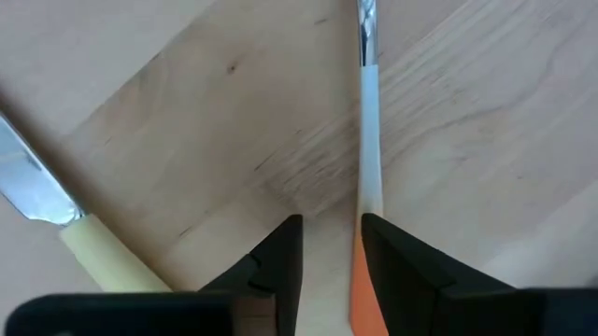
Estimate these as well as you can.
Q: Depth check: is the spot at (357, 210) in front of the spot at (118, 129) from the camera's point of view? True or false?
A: False.
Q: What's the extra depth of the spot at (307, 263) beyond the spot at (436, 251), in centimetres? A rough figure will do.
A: 4 cm.
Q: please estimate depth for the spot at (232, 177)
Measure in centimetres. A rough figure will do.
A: 10 cm.
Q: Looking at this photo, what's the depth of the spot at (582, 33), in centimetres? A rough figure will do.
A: 10 cm.
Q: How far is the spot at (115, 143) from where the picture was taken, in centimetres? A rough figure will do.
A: 9 cm.
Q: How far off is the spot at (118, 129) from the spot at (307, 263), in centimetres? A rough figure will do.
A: 8 cm.
